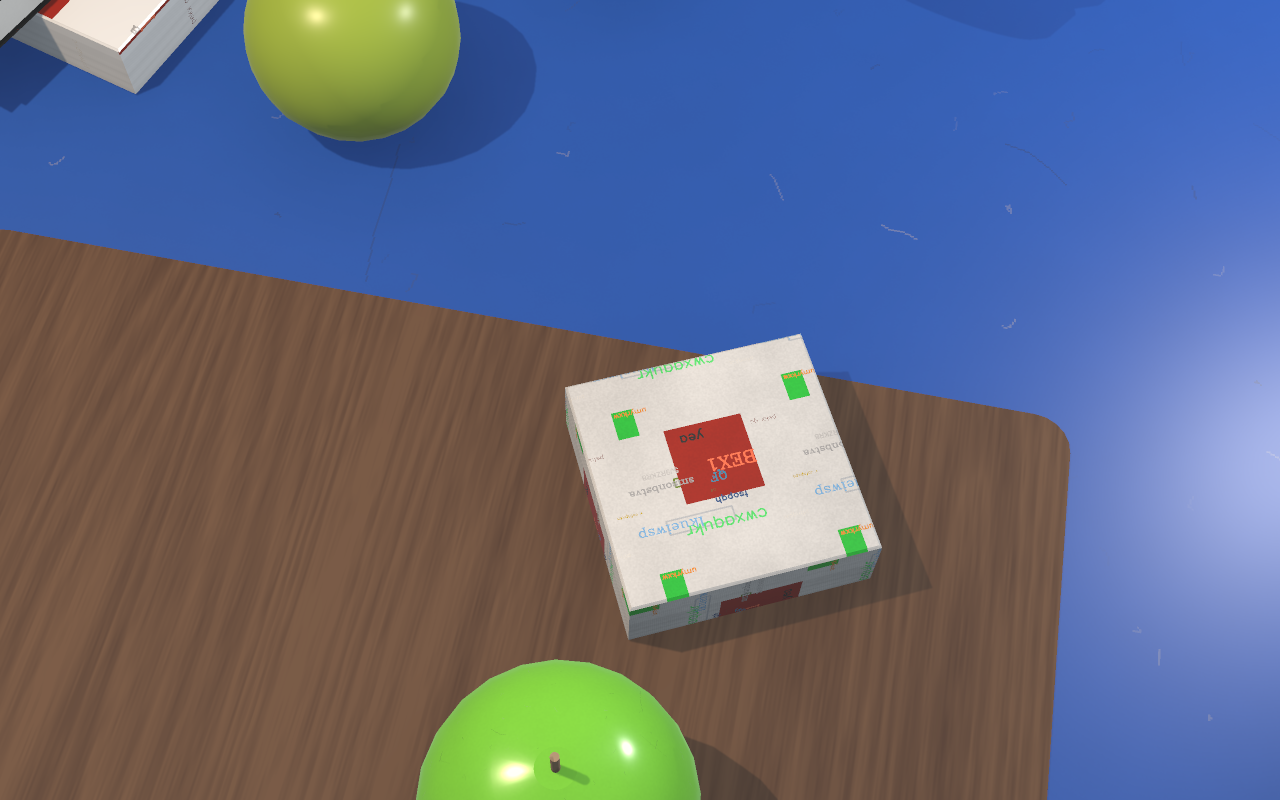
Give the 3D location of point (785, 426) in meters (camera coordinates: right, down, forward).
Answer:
(0.047, 0.009, 0.497)

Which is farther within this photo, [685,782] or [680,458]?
[680,458]

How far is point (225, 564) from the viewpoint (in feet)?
1.635

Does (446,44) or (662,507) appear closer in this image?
(662,507)

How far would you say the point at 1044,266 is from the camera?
562 millimetres

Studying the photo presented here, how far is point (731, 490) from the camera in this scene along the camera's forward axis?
0.486 metres

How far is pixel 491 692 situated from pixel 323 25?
243 mm

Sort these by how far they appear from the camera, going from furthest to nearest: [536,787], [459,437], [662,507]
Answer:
[459,437] > [662,507] > [536,787]

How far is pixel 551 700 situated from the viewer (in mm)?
408

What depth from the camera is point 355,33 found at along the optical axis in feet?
1.724

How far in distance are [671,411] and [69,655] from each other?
205 mm

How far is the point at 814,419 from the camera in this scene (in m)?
0.499

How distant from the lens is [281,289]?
0.550 metres

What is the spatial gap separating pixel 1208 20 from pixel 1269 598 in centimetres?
25.0

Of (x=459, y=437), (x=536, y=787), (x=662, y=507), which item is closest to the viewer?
(x=536, y=787)

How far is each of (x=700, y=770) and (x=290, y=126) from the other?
28.9 centimetres

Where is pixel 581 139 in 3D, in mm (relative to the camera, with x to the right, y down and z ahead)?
(-22, -99, 586)

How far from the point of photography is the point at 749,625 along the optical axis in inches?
19.38

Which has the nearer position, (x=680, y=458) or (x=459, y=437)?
(x=680, y=458)

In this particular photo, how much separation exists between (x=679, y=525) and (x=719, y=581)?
22 mm

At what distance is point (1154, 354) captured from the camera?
1.789ft

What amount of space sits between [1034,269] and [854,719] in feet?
0.609

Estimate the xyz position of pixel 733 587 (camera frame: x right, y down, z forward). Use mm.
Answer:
(29, 58, 473)
